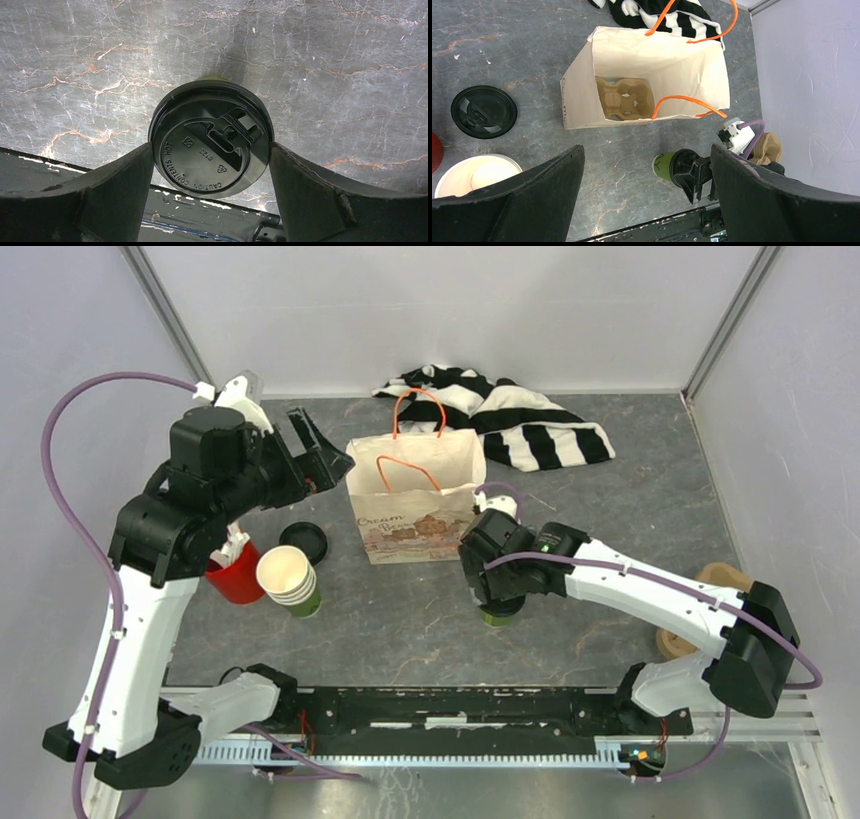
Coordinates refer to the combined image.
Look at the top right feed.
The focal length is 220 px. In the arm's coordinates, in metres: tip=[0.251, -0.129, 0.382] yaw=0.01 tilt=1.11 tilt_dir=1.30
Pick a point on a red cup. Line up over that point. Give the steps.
Red cup: pixel (434, 151)
Spot straight below the gripper: (561, 153)
Gap right in the picture ≈ -0.195 m
Gap up in the picture ≈ 0.003 m
Picture right, in the arm's axes = (cos(yaw), sin(yaw)) = (cos(0.01), sin(0.01)) = (1.000, 0.010)
Picture up, in the arm's axes = (-sin(yaw), cos(yaw)) = (-0.010, 1.000)
Move = gap right × picture right + gap up × picture up = -0.195 × (1.000, 0.010) + 0.003 × (-0.010, 1.000) = (-0.195, 0.001) m
Target = tip + move = (0.251, -0.129) + (-0.195, 0.001) = (0.056, -0.128) m
Length of the move = √((-0.195)² + 0.001²) = 0.195 m
Lined up before the move (within 0.02 m)? 0.195 ≥ 0.02, so no
